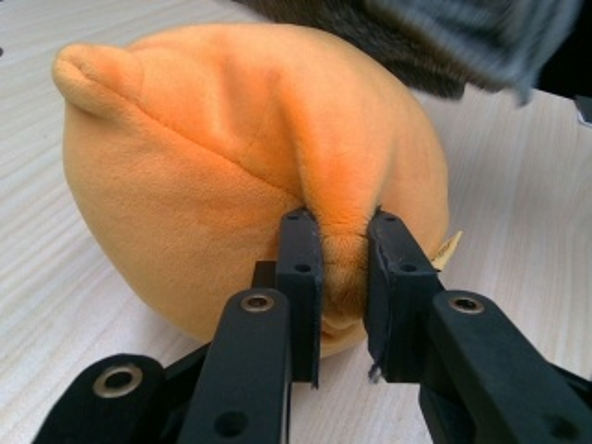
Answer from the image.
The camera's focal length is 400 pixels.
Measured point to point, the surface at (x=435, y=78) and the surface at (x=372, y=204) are 11 centimetres apart.
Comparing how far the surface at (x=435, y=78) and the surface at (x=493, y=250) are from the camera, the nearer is the surface at (x=435, y=78).
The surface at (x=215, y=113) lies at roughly 10 centimetres from the camera.
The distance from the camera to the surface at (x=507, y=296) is 19 centimetres.
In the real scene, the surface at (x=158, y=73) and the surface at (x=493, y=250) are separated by 19 centimetres, point to point.
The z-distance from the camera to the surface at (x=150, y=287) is 11 centimetres.
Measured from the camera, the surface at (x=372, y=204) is 10 centimetres away.
